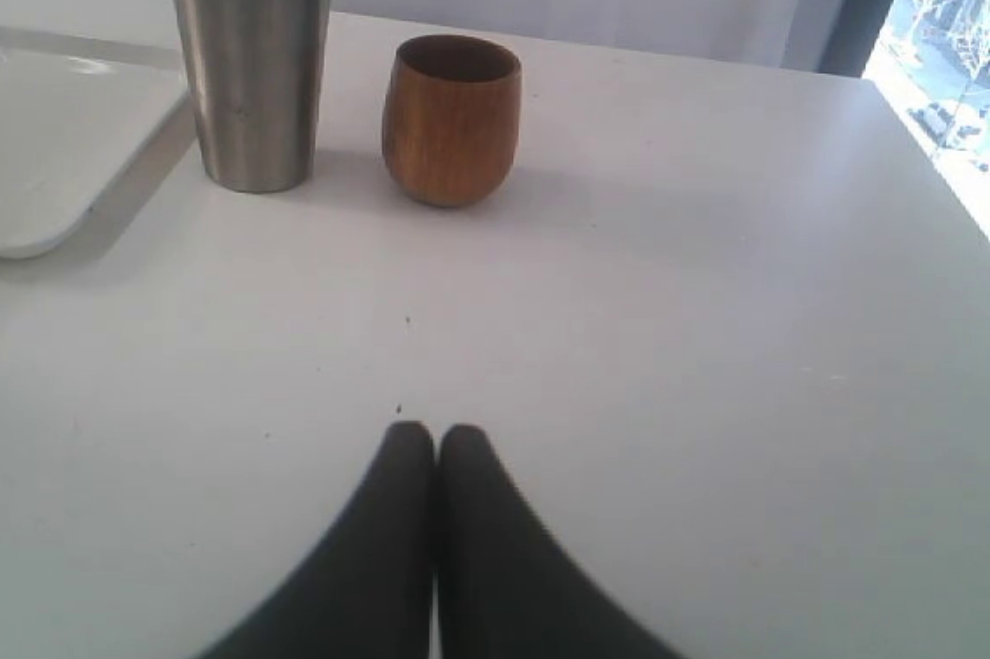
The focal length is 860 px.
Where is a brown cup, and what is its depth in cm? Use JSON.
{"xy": [451, 118], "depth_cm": 44.6}
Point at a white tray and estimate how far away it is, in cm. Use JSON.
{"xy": [2, 127], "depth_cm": 52.2}
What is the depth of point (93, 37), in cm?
61.4
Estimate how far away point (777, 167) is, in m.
0.575
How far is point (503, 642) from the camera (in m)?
0.068
